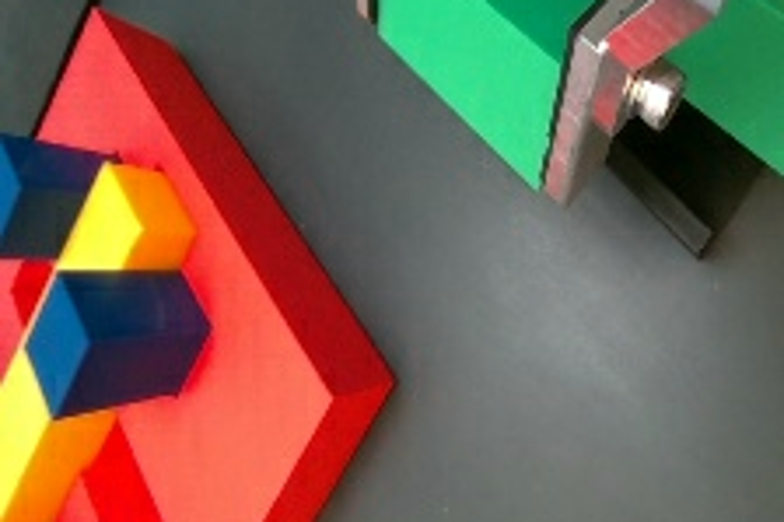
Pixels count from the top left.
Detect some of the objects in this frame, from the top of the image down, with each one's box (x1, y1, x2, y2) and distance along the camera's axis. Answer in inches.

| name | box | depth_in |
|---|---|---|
| blue block | [0, 133, 112, 259] | 9.3 |
| yellow block | [56, 165, 196, 270] | 9.4 |
| blue block | [24, 273, 210, 417] | 8.0 |

